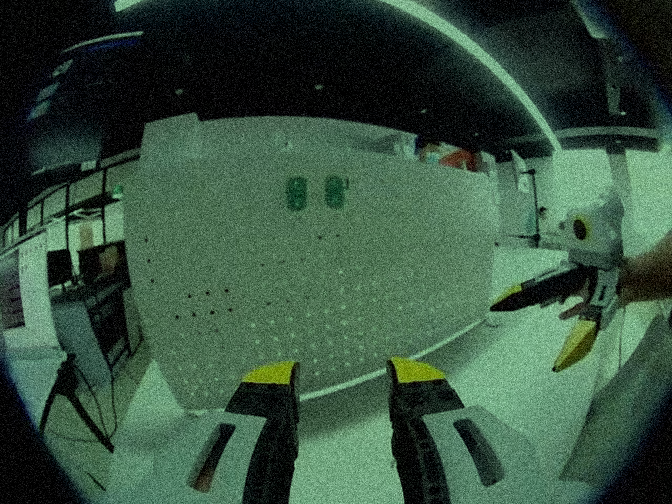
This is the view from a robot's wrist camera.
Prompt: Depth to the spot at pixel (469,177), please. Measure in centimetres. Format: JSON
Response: {"result_cm": 40.3}

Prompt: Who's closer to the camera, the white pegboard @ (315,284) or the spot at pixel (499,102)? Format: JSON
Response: {"result": "white pegboard @ (315,284)"}

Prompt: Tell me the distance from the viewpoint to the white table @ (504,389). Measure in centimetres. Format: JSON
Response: {"result_cm": 24.3}

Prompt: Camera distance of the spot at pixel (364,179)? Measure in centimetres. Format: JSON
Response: {"result_cm": 30.7}

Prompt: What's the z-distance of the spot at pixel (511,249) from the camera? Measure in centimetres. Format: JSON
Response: {"result_cm": 142.5}

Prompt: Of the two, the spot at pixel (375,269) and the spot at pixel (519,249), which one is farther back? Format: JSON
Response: {"result": "spot at pixel (519,249)"}

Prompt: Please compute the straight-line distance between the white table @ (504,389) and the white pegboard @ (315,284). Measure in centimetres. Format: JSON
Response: {"result_cm": 35.9}

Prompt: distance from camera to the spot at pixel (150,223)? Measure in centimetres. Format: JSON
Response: {"result_cm": 20.1}

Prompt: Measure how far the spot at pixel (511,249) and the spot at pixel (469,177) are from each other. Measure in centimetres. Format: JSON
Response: {"result_cm": 152.4}

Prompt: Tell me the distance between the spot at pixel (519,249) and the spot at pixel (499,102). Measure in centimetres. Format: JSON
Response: {"result_cm": 257.0}

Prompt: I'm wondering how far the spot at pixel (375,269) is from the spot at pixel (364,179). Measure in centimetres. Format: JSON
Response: {"result_cm": 13.4}

